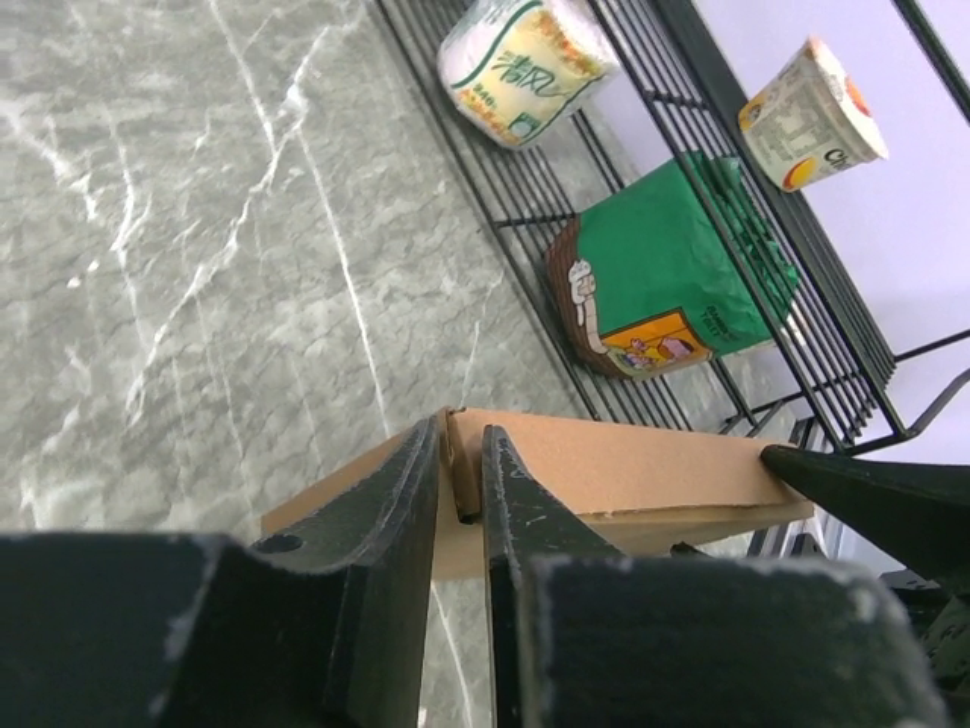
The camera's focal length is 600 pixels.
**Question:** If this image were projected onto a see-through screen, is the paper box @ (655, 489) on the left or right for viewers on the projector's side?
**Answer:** right

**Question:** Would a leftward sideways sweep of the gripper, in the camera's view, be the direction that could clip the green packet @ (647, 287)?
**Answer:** no

